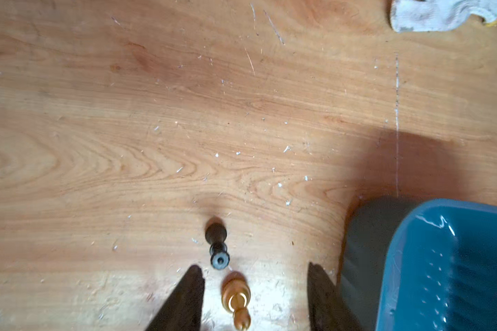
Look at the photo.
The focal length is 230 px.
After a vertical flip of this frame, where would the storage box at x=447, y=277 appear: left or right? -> right
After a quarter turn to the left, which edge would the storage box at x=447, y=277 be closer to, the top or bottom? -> top
